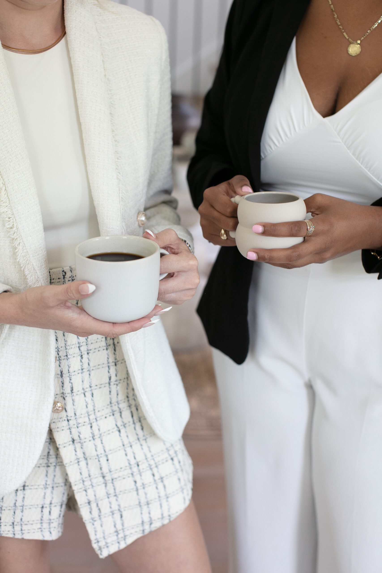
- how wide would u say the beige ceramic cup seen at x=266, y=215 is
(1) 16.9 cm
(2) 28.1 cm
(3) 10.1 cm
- (3)
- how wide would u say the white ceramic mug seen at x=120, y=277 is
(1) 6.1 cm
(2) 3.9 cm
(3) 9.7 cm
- (3)
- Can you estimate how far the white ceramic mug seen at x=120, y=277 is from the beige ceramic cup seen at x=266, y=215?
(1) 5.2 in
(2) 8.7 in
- (2)
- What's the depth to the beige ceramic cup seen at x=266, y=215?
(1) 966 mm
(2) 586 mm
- (1)
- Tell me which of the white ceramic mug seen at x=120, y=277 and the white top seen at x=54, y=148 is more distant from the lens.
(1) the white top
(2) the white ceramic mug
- (1)
